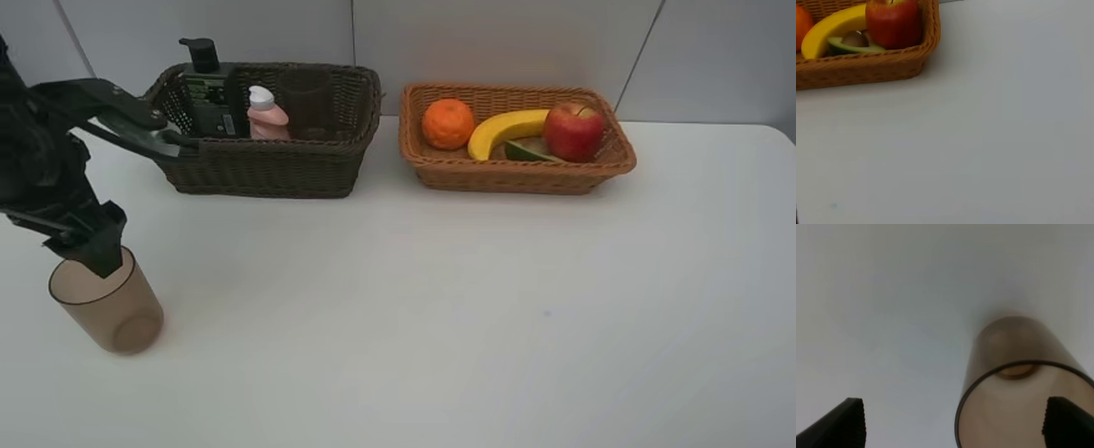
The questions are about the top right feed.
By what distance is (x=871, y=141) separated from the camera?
0.477m

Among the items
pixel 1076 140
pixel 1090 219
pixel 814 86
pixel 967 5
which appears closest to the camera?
pixel 1090 219

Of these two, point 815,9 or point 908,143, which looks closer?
point 908,143

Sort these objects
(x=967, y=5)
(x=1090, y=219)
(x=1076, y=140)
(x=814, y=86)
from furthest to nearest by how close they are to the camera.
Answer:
(x=967, y=5) → (x=814, y=86) → (x=1076, y=140) → (x=1090, y=219)

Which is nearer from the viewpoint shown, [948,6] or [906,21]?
[906,21]

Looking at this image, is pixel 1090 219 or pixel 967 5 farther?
pixel 967 5

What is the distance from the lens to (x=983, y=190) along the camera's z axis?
0.418 metres

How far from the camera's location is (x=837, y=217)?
1.356 feet

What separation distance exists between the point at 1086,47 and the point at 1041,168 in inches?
8.63

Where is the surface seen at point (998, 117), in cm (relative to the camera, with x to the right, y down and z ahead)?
(6.7, 0.7, 48.4)

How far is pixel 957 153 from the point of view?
454mm

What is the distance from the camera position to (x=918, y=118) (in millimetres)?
495

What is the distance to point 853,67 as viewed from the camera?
48.5 centimetres

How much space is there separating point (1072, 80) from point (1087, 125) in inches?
2.99

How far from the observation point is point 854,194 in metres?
0.430

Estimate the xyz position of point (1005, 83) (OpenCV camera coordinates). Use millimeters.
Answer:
(80, -38, 523)

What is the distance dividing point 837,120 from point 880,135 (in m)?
0.068

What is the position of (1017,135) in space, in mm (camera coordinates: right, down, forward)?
(86, 27, 463)

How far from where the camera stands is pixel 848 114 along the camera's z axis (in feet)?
1.683

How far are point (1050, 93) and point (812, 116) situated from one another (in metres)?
0.314

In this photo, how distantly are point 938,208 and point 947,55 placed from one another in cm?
24.8

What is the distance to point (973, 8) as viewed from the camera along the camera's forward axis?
2.124 feet

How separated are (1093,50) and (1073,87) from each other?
83 millimetres
